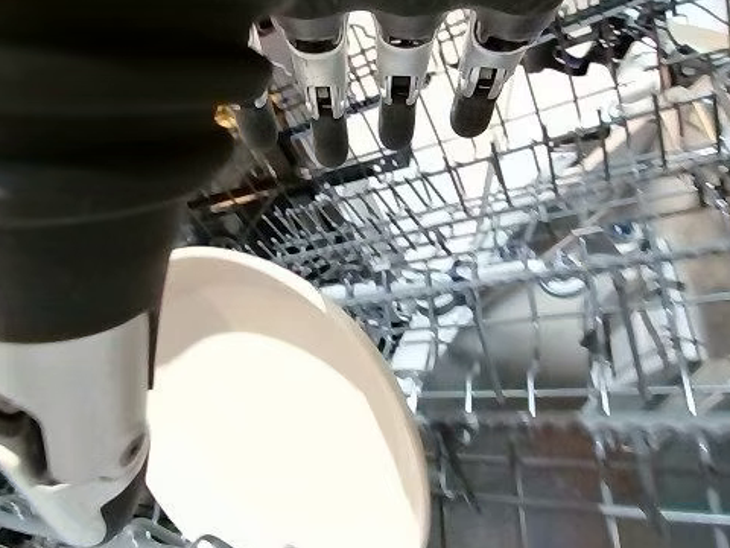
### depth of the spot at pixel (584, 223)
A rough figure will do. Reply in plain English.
The range from the camera to the spot at pixel (584, 223) is 40 cm.

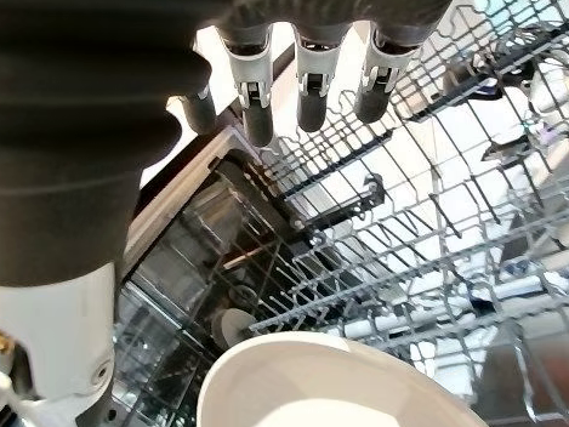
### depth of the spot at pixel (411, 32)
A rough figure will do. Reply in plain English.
The range from the camera to the spot at pixel (411, 32) is 11 cm.

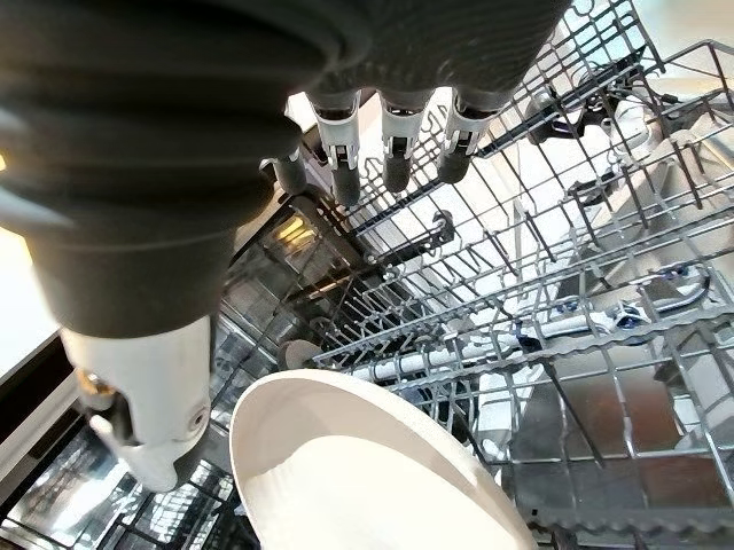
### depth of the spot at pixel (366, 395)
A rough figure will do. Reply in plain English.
The range from the camera to the spot at pixel (366, 395) is 17 cm.

